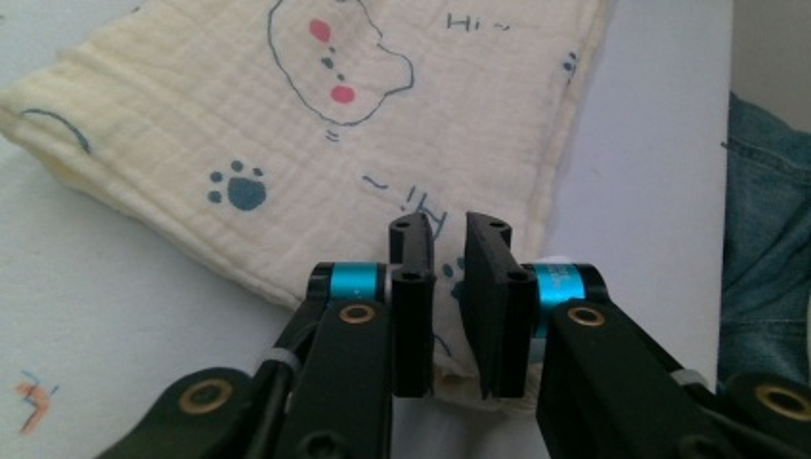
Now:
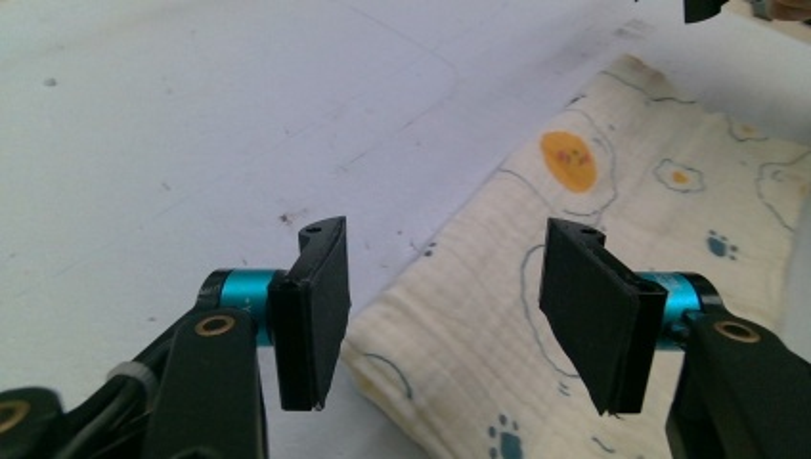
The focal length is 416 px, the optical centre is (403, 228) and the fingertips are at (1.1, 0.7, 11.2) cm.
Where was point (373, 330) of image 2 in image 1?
[31, 84]
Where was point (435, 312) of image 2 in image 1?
[135, 64]
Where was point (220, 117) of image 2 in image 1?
out of view
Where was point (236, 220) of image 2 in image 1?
out of view
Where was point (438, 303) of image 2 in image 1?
[139, 52]
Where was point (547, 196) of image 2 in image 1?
out of view
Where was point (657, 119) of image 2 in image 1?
out of view
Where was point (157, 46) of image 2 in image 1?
out of view
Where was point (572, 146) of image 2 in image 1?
out of view
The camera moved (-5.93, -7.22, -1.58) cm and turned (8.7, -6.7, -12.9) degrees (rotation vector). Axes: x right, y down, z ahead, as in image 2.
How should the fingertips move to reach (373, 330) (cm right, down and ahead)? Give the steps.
In image 1: (31, 84)
Lens distortion: small
With the camera's turn undone = (31, 84) rotated by (-8.7, 6.7, 12.9) degrees = (154, 97)
Parallax in y = 97 − 330 = -233 px
Pixels from centre = 97 − 228 = -131 px
Depth = (focal length × move down − pixels from centre × move ahead) ÷ parallax = (416 × (-7.22) − (-131) × (-1.58)) ÷ (-233) = (-3003.52 − 206.98) ÷ (-233) = -3210.5 ÷ (-233) = 13.8 cm
Right of the camera = (x − centre x) × depth ÷ focal length = (373 − 403) × 13.8 ÷ 416 = -1.0 cm
Down from the camera = (y − centre y) × depth ÷ focal length = (330 − 228) × 13.8 ÷ 416 = 3.4 cm
Offset = (right, down, depth) − fingertips = (-1.0, 3.4, 13.8) − (1.1, 0.7, 11.2) = (-2.1, 2.7, 2.6) cm
Is that point where the fingertips would close? no
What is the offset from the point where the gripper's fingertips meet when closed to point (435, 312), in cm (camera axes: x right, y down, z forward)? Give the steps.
In image 1: (135, 64)
Lens distortion: small
With the camera's turn undone = (135, 64) rotated by (-8.7, 6.7, 12.9) degrees = (242, 96)
Parallax in y = 96 − 312 = -216 px
Pixels from centre = 96 − 228 = -132 px
Depth = (focal length × move down − pixels from centre × move ahead) ÷ parallax = (416 × (-7.22) − (-132) × (-1.58)) ÷ (-216) = (-3003.52 − 208.56) ÷ (-216) = -3212.08 ÷ (-216) = 14.9 cm
Right of the camera = (x − centre x) × depth ÷ focal length = (435 − 403) × 14.9 ÷ 416 = 1.1 cm
Down from the camera = (y − centre y) × depth ÷ focal length = (312 − 228) × 14.9 ÷ 416 = 3.0 cm
Offset = (right, down, depth) − fingertips = (1.1, 3.0, 14.9) − (1.1, 0.7, 11.2) = (0.0, 2.3, 3.7) cm
Is that point where the fingertips would close? no
